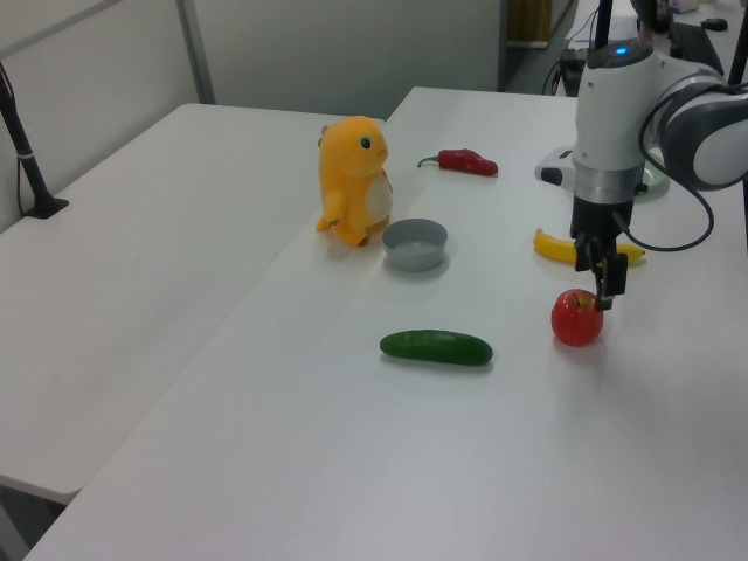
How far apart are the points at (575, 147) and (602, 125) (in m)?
0.063
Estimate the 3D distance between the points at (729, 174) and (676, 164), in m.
0.054
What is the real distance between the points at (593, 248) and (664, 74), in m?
0.243
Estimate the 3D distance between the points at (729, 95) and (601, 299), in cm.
31.0
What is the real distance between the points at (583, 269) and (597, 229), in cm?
14.9
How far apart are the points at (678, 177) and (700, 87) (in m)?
0.104
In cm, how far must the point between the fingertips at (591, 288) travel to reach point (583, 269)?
4.3
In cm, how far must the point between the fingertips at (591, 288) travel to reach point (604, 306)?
5.6
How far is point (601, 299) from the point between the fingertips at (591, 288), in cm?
5.7
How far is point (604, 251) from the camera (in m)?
0.931
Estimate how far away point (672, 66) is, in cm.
80.5
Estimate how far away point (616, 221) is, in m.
0.909
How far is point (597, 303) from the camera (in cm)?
97.5
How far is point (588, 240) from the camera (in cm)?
97.6
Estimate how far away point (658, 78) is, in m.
0.805
